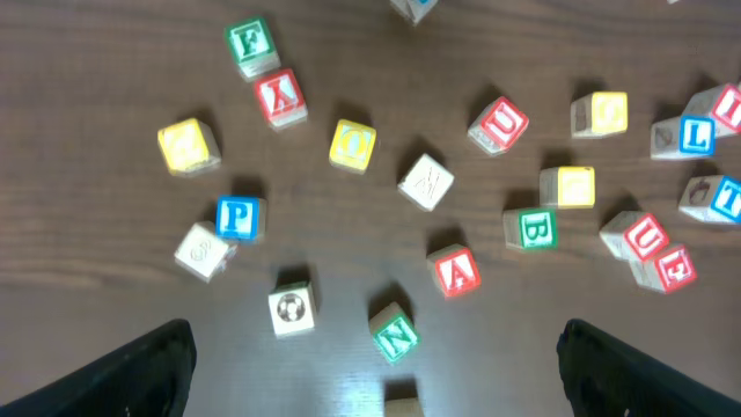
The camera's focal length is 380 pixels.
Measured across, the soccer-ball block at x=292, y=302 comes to 32 mm.
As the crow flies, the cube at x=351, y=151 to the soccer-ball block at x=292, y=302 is 122 mm.
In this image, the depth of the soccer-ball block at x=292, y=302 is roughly 280 mm.
